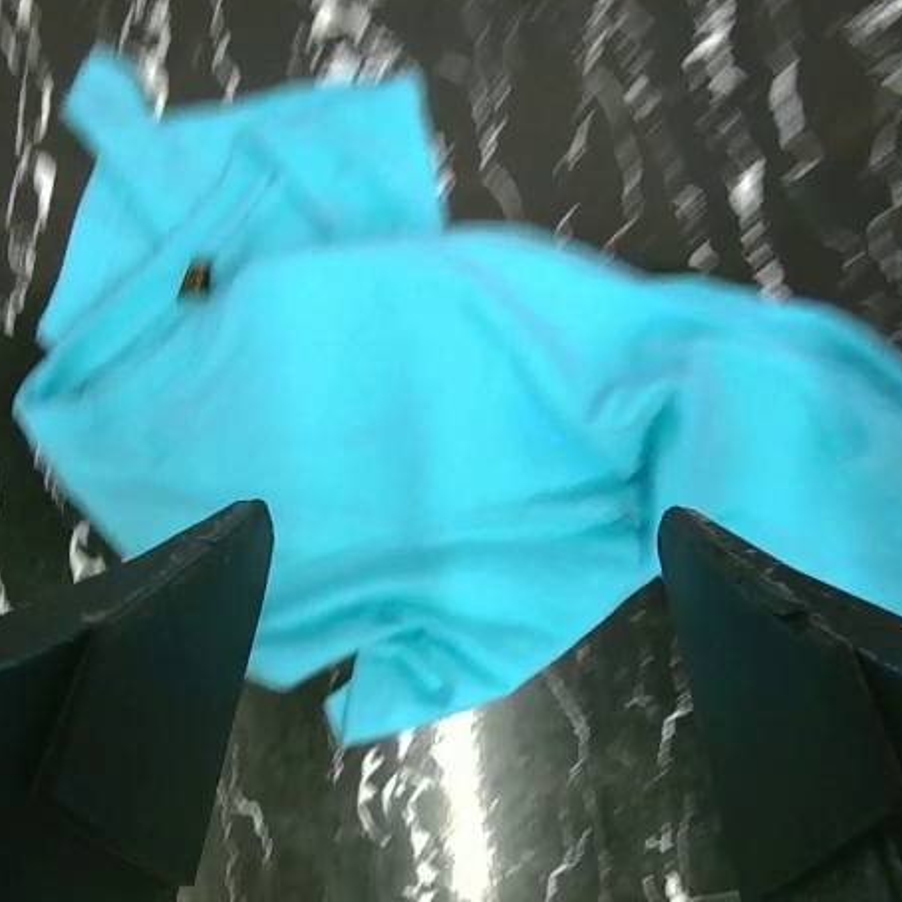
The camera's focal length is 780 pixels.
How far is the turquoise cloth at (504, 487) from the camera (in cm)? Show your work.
Real size ≈ 25.3 cm
Edge pixels: (366, 738), (626, 269)
Size in the image = √((626 − 366)² + (738 − 269)²) = 536 px
Depth = focal length × real size ÷ size in the image = 780 × 25.3 ÷ 536 = 36.8 cm
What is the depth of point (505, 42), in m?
0.43
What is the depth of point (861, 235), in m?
0.45
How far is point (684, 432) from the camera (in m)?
0.35
